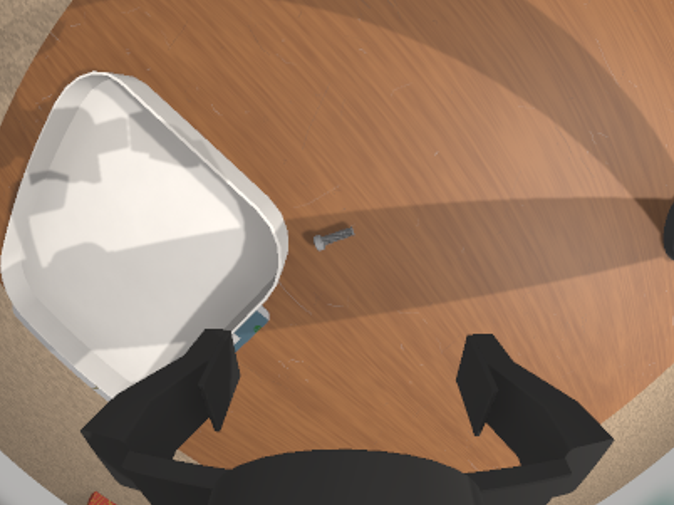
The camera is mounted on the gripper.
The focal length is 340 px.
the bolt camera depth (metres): 0.266
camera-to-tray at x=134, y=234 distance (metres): 0.260
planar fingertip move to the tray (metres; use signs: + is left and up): [+0.194, +0.002]
